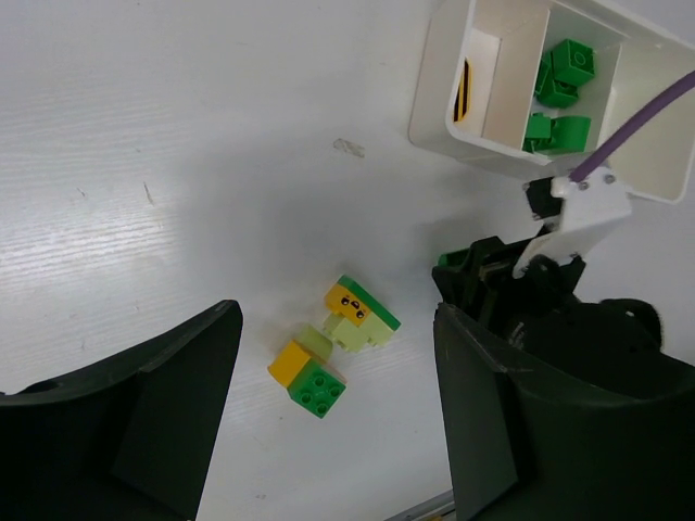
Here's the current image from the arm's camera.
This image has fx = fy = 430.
Is nudging the dark green lego seen at x=572, y=59 to the right in the camera frame the way to close the gap between it and the gripper?
(a) yes
(b) no
(b) no
To slide the green brick seen at x=315, y=390 until it touches the dark green lego seen at x=572, y=59, which way, right or left, must the green brick seen at x=315, y=390 be pushed as seen in the image?
(a) left
(b) right
(b) right
